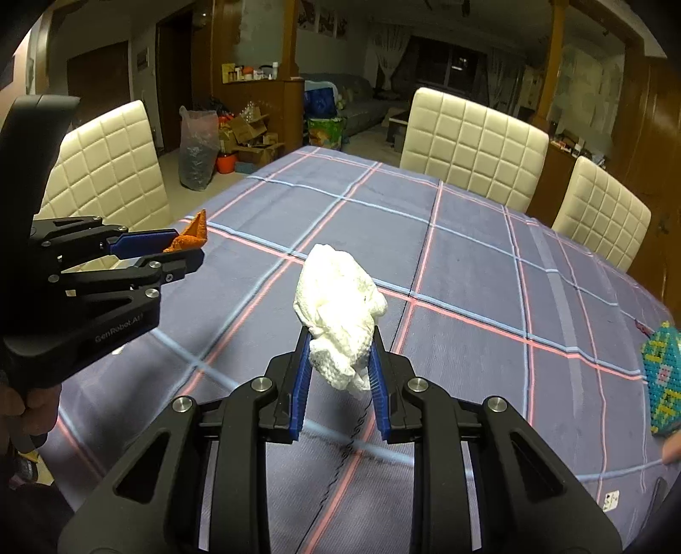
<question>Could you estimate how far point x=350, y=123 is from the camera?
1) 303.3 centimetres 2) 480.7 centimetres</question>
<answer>1)</answer>
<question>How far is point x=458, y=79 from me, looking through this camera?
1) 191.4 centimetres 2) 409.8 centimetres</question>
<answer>2)</answer>
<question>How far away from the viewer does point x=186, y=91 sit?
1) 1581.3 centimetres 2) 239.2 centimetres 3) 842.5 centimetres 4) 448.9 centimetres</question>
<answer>2)</answer>
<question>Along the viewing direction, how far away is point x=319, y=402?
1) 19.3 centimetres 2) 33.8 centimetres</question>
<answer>1)</answer>
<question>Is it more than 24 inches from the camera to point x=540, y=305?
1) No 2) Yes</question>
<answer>1)</answer>
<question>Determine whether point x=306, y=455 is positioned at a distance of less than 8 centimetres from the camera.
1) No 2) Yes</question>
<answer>1)</answer>
